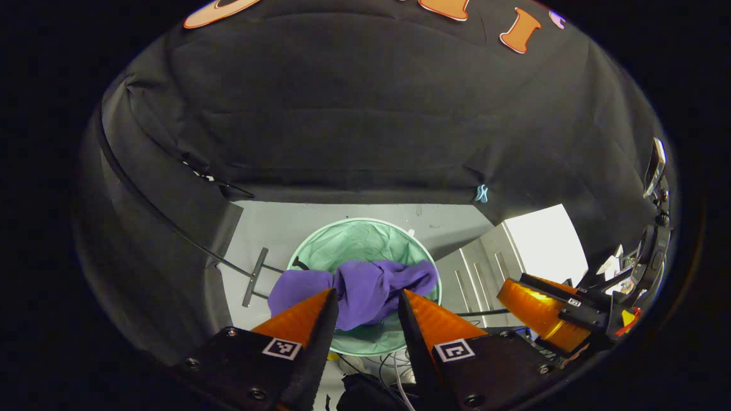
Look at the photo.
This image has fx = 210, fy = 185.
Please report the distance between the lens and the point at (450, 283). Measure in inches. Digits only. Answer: 28.1
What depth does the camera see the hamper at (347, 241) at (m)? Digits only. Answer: 0.547
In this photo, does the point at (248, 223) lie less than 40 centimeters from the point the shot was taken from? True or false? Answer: False.
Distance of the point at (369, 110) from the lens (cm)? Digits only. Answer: 58.9
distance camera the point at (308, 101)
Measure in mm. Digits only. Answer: 524
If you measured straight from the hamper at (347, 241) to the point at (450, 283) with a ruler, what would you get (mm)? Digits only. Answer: 493
